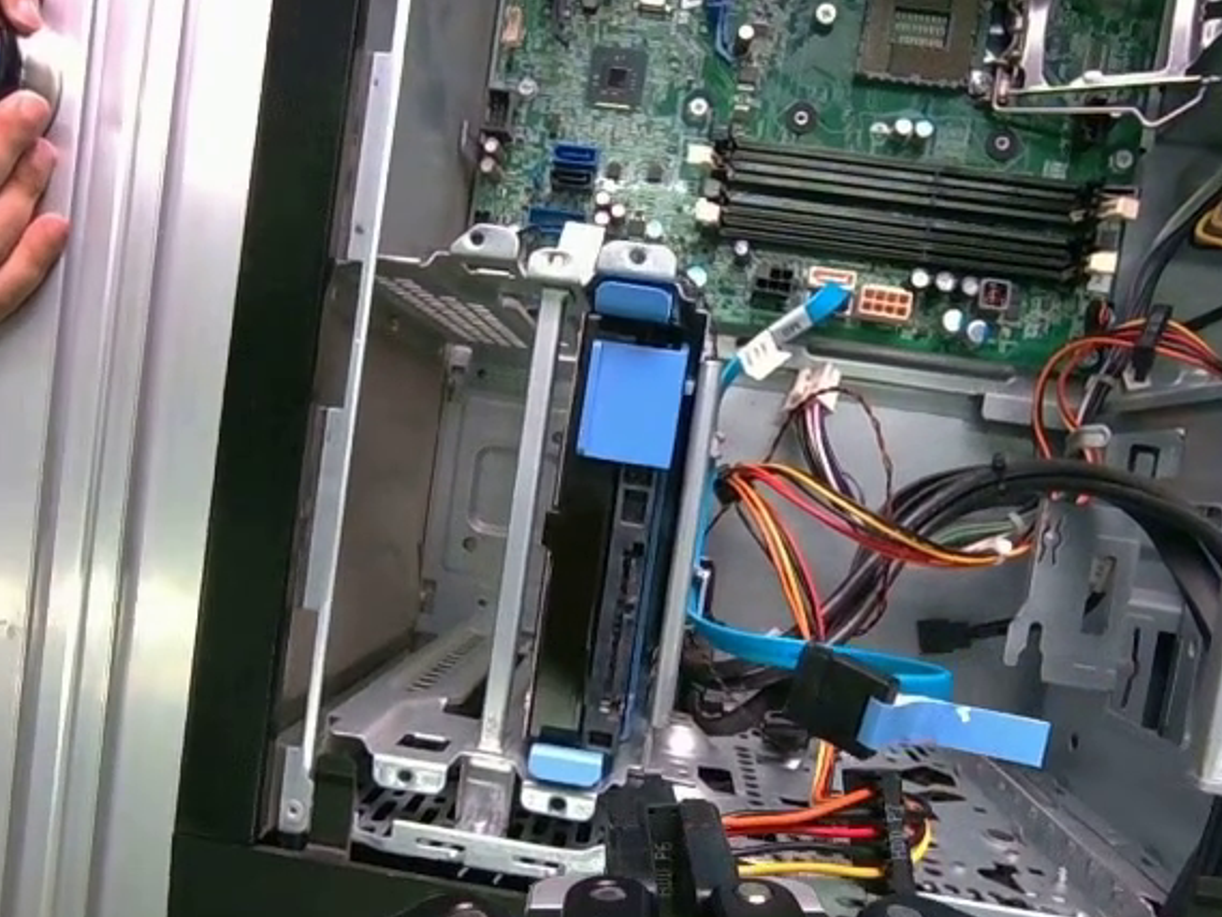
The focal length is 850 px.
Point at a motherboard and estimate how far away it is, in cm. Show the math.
Position in the image: (804, 134)
Opposite edges: (482, 128), (1130, 184)
Span in the image = √((1130 − 482)² + (184 − 128)²) = 650 px
Physical span ≈ 24.4 cm
Depth = focal length × physical span ÷ span in the image = 850 × 24.4 ÷ 650 = 31.9 cm
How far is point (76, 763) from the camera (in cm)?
37.7
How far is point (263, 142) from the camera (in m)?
0.177
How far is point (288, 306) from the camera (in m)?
0.179
